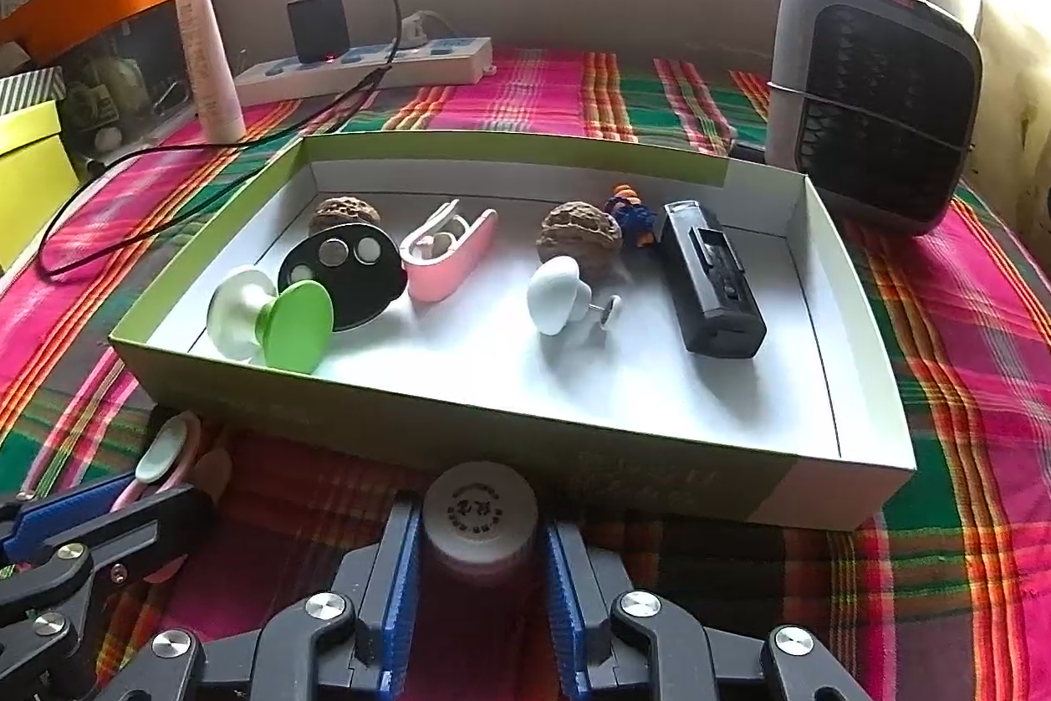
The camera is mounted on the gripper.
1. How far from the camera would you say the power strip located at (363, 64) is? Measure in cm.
36.5
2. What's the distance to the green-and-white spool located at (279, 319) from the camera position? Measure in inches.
5.7
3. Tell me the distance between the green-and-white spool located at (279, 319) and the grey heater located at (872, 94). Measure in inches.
10.6
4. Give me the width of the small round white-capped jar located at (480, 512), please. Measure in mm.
26
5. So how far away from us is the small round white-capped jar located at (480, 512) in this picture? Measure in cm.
11.3
